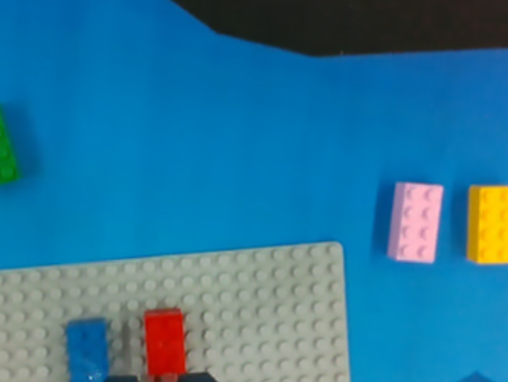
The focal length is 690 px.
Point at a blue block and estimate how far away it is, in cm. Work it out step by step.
Position in the image: (87, 344)
Edge pixels: (69, 359), (107, 355)
Size in pixels = √((107 - 69)² + (359 - 355)²) = 38 px
Real size ≈ 1.6 cm
Depth = focal length × real size / size in pixels = 690 × 1.6 / 38 = 29.1 cm
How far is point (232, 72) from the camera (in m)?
0.29
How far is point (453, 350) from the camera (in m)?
0.30
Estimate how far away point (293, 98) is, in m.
0.29
